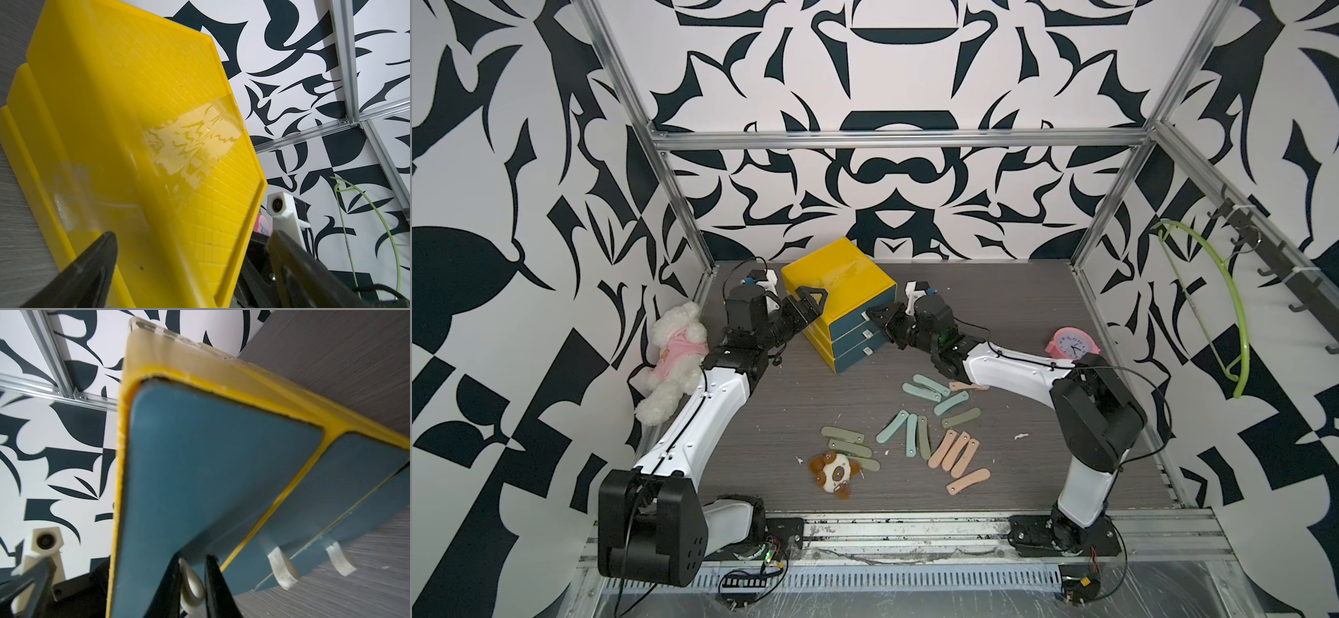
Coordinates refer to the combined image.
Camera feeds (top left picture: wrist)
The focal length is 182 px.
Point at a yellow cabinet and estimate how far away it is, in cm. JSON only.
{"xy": [150, 95], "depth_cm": 12.4}
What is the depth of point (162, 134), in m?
0.12
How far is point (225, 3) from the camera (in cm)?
37.3
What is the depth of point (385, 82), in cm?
56.1
